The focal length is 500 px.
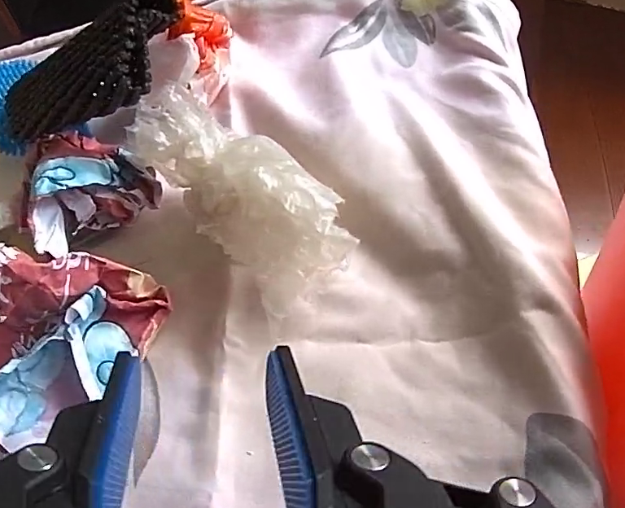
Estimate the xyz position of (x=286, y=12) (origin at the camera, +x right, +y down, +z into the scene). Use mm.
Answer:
(-11, -142, 273)

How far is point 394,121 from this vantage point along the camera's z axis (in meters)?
0.223

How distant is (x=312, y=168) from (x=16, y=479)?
17.8cm

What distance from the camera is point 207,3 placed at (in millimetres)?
285

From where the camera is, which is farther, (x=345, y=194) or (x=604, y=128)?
(x=604, y=128)

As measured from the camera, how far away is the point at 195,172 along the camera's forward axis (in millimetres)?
187

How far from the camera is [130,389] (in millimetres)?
103

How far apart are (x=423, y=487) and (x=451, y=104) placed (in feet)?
0.651

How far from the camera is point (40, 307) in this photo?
0.163 metres

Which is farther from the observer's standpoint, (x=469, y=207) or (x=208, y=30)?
(x=208, y=30)

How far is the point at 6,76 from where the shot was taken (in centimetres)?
25.0

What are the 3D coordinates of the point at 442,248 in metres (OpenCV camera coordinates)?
(0.049, -0.002, 0.185)

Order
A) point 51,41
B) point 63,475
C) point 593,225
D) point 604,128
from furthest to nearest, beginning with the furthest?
point 604,128, point 593,225, point 51,41, point 63,475

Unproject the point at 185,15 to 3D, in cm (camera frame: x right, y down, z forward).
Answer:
(-5.7, -11.5, 21.5)

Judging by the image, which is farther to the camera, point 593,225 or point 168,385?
point 593,225

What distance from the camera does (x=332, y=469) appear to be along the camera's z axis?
0.267ft

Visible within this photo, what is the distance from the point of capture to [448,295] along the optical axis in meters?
0.179

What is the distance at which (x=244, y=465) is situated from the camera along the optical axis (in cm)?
15.6

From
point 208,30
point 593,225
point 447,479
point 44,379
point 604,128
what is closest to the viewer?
point 447,479

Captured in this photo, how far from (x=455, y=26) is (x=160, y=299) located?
215mm

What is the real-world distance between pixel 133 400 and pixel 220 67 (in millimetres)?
194

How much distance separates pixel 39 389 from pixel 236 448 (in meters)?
0.080

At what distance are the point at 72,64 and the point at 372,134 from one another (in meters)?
0.137
